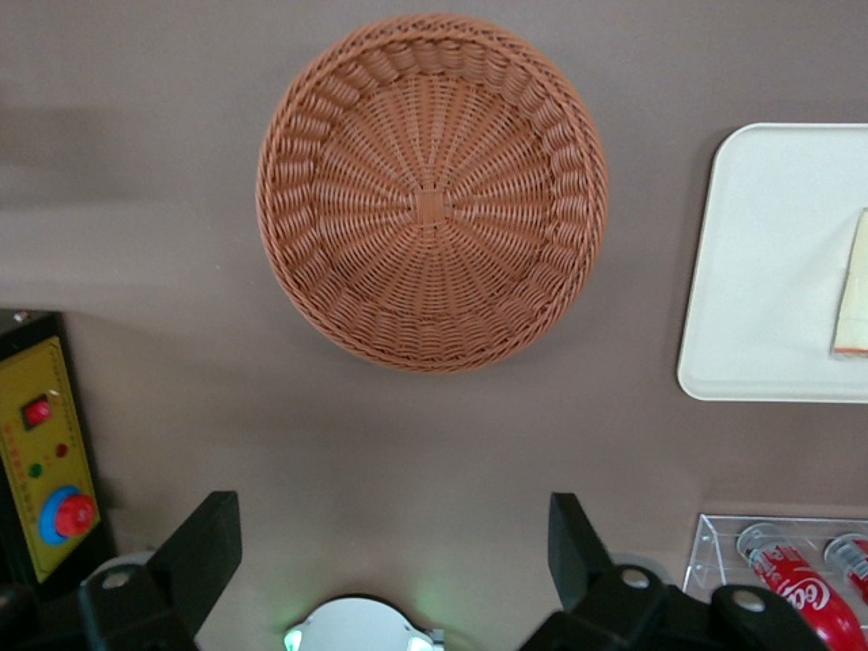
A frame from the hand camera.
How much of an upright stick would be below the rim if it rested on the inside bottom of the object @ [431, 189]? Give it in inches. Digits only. 2
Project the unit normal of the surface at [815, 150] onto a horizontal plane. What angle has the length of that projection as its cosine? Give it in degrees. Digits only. 90
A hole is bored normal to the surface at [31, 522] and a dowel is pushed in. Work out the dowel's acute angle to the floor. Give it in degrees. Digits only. 0
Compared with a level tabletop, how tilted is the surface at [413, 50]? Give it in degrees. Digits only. 66
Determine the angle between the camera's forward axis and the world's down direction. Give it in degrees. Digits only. 19
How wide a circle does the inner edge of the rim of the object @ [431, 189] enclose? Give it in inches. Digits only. 11
